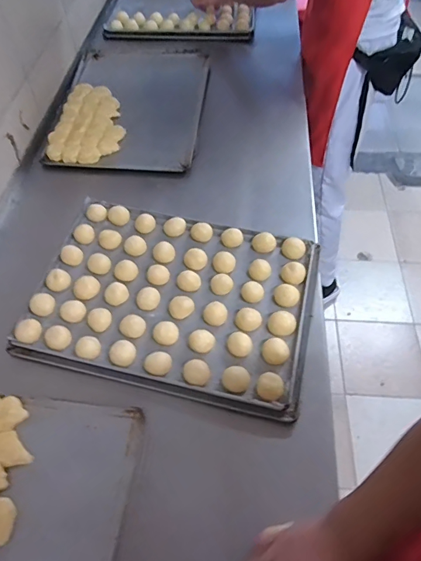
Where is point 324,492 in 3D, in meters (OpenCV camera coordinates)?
(0.145, 0.270, 0.527)

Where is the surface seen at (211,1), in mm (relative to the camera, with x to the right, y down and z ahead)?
(3, -808, 1198)

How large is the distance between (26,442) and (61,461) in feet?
0.184

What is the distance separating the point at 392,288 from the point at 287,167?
1.054 metres

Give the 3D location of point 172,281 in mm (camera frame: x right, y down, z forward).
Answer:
(-67, 2, 721)

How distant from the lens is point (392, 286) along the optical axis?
1.731 metres

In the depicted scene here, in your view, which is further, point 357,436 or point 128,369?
point 357,436

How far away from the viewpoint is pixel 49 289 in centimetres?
70.0

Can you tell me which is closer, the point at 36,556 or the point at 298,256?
the point at 36,556

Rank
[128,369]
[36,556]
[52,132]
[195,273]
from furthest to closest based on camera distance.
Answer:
[52,132], [195,273], [128,369], [36,556]

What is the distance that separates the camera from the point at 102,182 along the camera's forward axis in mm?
908

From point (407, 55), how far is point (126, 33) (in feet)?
2.645

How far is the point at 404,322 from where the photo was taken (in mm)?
1641

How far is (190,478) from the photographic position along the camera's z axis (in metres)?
0.560

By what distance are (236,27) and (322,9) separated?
0.295 metres

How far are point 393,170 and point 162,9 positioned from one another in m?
1.448

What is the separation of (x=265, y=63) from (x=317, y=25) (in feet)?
0.556

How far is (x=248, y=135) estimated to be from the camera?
3.158ft

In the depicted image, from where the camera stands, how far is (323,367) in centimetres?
63.1

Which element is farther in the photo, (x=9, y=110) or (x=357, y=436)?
(x=357, y=436)

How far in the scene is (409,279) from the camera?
176.0cm

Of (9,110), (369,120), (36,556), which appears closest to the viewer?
(36,556)

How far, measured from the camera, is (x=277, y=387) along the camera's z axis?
58.1 centimetres
